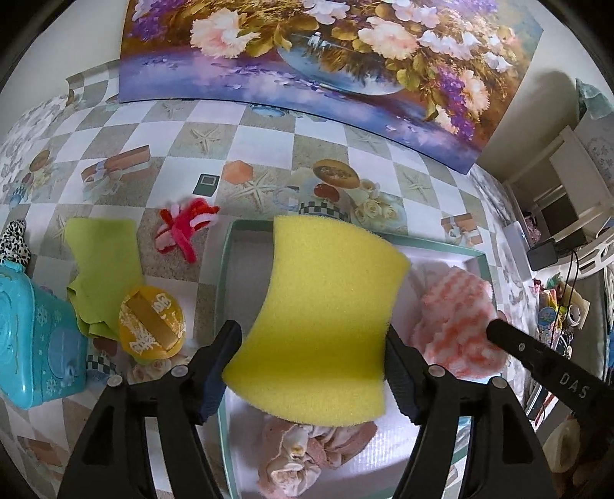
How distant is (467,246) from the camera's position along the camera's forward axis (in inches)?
10.73

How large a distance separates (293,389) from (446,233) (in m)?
0.271

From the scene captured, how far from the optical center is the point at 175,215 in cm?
15.8

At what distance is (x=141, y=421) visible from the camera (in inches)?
2.15

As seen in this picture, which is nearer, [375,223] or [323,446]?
[323,446]

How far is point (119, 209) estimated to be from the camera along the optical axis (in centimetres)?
16.4

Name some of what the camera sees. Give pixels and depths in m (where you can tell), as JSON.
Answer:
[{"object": "yellow sponge", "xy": [326, 307], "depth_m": 0.100}, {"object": "red fuzzy toy", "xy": [184, 230], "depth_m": 0.156}, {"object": "turquoise box", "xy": [35, 338]}, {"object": "pink crumpled cloth", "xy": [299, 457], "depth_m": 0.111}, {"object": "yellow tin", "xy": [152, 330], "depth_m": 0.126}, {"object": "teal-rimmed tray", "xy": [223, 288], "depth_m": 0.152}]

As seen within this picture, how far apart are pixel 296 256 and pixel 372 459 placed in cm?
19.0

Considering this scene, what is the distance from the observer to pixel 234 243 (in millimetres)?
174

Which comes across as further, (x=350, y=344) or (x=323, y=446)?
(x=323, y=446)

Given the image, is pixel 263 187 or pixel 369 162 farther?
pixel 369 162

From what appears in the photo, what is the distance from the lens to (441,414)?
0.167 feet

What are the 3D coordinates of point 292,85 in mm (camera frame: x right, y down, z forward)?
(-17, -225, 234)

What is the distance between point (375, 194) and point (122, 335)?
26.8 cm

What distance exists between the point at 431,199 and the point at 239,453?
346mm

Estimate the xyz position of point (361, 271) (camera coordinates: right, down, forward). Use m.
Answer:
(0.026, 0.004, 0.110)

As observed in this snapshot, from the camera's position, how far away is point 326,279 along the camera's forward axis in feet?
0.343

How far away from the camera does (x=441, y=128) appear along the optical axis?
0.276 m
